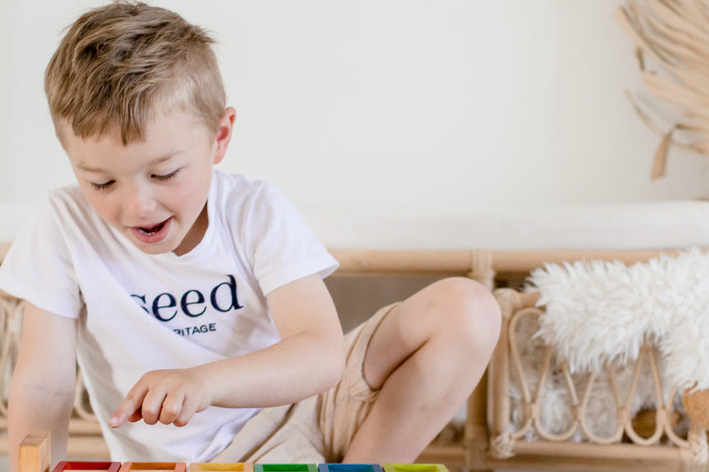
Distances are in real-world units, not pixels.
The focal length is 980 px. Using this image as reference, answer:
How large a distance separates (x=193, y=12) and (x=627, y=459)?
3.25 feet

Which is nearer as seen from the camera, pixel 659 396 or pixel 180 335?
pixel 180 335

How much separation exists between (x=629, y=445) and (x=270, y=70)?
838 mm

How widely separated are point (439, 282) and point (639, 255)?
13.4 inches

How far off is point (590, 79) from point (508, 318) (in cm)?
55

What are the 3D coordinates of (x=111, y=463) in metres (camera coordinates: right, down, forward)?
(-0.20, 0.18, 0.79)

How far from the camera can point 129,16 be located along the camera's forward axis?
0.90 metres

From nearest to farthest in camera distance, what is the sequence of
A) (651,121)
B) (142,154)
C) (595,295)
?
(142,154)
(595,295)
(651,121)

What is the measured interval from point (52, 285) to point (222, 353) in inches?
6.9

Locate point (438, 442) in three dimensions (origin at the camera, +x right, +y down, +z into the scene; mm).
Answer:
(107, 264, 1250)

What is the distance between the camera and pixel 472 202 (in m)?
1.59

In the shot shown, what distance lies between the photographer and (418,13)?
161 cm

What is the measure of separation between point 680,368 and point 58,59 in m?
0.75

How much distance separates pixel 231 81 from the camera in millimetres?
1638

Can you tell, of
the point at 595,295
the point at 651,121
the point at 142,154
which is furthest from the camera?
the point at 651,121

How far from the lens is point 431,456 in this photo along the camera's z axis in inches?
48.9

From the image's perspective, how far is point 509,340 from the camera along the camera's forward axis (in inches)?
46.9

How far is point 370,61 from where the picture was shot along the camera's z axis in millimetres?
1620

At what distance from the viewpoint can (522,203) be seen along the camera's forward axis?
62.1 inches

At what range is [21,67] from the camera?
166 centimetres

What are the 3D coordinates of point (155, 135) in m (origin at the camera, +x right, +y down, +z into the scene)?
(-0.17, -0.09, 0.85)

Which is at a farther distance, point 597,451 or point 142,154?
point 597,451

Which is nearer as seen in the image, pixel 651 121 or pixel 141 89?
pixel 141 89
